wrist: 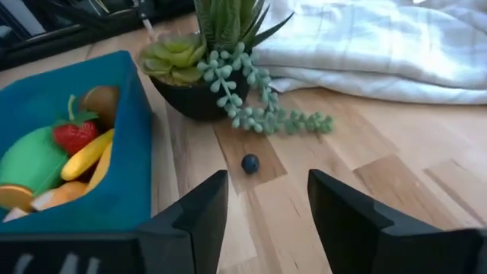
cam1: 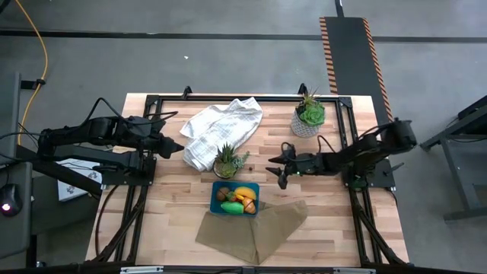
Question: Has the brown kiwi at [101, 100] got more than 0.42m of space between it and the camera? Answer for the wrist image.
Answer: No

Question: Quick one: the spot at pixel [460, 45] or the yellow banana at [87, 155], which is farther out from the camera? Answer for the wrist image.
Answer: The spot at pixel [460, 45]

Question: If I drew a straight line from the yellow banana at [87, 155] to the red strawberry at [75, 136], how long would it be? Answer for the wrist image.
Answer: About 0.022m

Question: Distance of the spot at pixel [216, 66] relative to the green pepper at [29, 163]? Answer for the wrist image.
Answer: About 0.167m

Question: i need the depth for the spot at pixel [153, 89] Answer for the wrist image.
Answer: About 0.325m

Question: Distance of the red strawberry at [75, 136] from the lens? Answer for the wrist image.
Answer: About 0.200m

